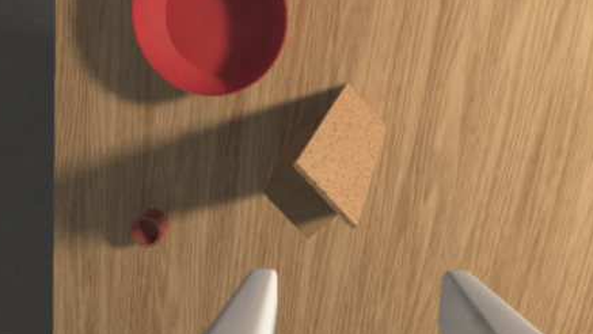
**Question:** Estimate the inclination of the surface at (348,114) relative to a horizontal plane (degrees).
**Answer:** 74

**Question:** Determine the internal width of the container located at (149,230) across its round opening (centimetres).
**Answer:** 3

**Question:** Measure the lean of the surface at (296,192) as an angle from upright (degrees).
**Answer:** 90

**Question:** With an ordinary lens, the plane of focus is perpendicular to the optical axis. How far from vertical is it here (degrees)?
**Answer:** 73

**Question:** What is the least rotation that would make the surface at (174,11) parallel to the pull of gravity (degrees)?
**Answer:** 90

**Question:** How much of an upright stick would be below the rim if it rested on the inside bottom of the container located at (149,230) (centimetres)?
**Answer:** 2

